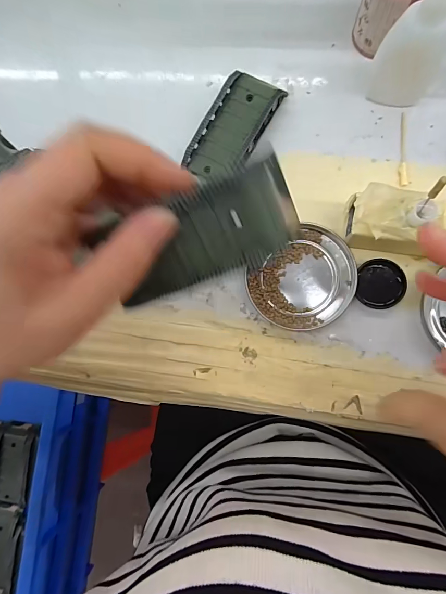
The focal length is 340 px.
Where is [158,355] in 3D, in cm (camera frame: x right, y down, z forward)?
(-5.0, 4.5, 26.4)

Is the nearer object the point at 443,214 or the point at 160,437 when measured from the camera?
the point at 443,214

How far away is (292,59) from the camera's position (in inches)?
11.24

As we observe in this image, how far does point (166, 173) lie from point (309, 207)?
15.4 centimetres

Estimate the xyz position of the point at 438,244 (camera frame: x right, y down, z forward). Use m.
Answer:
(0.088, -0.021, 0.139)

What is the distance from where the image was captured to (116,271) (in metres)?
0.141

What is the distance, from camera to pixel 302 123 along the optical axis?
0.276 metres

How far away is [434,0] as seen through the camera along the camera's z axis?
19.5 centimetres

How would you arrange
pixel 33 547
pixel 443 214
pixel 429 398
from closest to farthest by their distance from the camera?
1. pixel 429 398
2. pixel 443 214
3. pixel 33 547

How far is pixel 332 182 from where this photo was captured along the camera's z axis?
0.264 meters

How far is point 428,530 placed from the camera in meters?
0.220

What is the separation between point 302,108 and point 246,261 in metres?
0.189

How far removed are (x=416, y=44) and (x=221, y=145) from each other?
142 millimetres

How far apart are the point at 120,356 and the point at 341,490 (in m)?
0.207

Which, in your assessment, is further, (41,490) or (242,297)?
(41,490)

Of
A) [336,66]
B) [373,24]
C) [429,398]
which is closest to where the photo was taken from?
[429,398]

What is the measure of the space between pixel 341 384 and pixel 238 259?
0.470ft

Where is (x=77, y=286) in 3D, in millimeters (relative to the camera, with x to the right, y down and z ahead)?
(-58, -4, 137)

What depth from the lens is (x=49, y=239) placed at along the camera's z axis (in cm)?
12.9

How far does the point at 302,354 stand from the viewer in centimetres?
25.4

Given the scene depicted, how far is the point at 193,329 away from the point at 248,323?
0.142 feet

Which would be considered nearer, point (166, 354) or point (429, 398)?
point (429, 398)

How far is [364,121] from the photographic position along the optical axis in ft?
0.886
